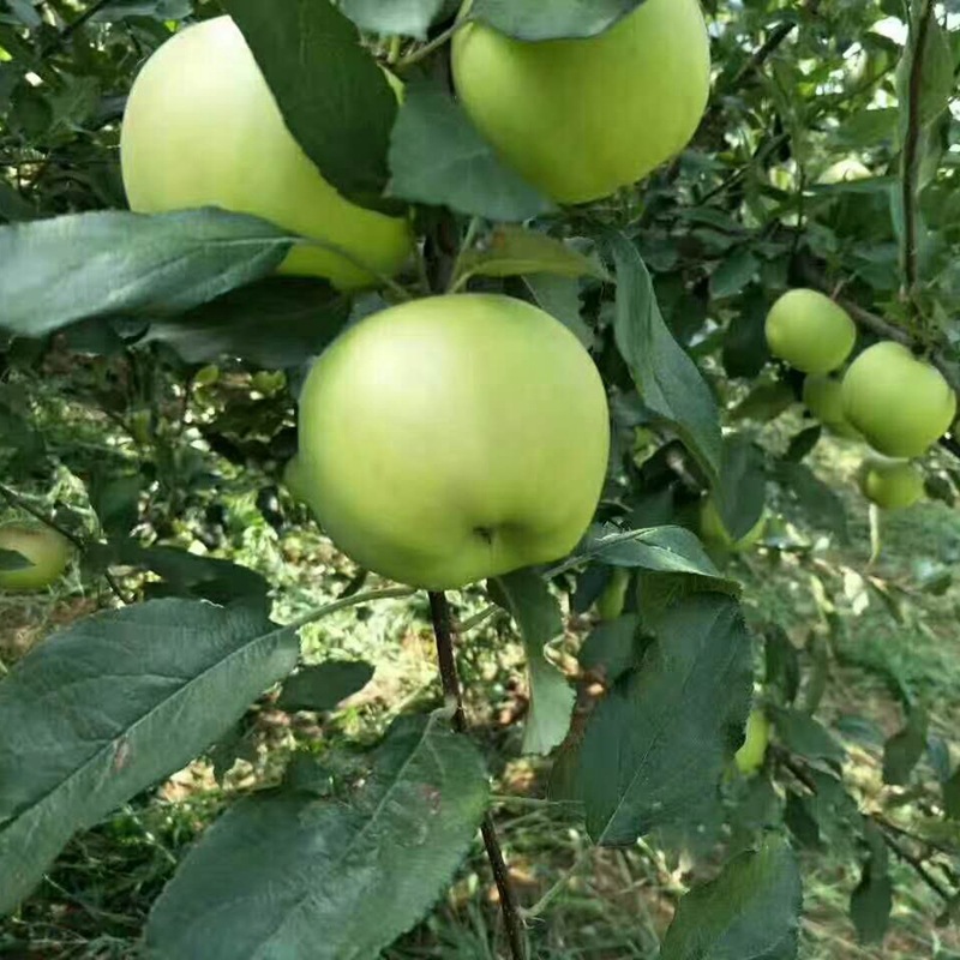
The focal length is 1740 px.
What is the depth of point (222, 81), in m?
0.459
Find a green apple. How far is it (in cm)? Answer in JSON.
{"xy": [454, 438], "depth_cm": 44.9}
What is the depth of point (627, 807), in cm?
56.6
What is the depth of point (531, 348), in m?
0.455
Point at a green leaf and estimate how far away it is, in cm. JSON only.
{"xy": [663, 361], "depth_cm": 51.8}
